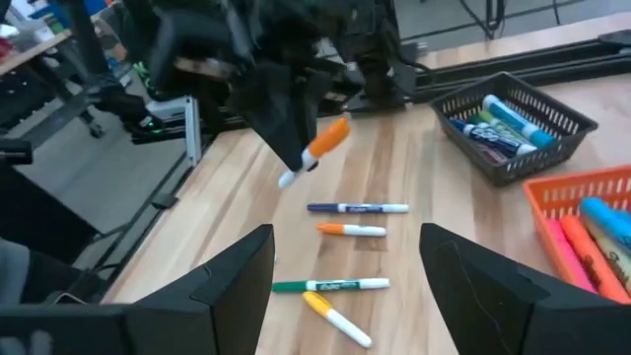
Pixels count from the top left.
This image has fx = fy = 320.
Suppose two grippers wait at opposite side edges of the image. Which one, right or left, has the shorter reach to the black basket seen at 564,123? right
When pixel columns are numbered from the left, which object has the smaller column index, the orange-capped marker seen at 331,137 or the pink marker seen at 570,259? the orange-capped marker
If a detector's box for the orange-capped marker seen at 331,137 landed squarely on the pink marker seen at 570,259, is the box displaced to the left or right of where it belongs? right
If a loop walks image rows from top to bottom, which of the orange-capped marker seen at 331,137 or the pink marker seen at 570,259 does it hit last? the pink marker
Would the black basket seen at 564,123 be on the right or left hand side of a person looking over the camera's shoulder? right
